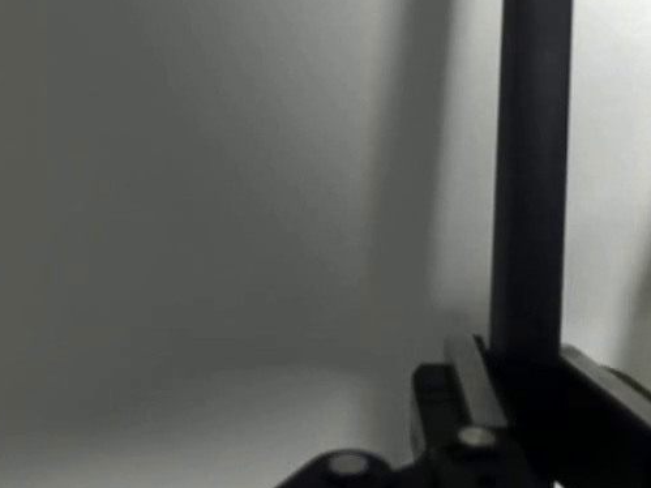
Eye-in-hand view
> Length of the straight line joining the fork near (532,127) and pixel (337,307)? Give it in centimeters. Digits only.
5.5
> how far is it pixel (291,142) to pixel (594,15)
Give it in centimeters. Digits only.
6.0
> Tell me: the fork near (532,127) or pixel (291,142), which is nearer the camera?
fork near (532,127)
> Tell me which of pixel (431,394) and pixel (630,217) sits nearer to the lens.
pixel (431,394)
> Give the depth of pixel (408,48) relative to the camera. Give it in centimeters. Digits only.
16.3
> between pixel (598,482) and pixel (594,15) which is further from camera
pixel (594,15)
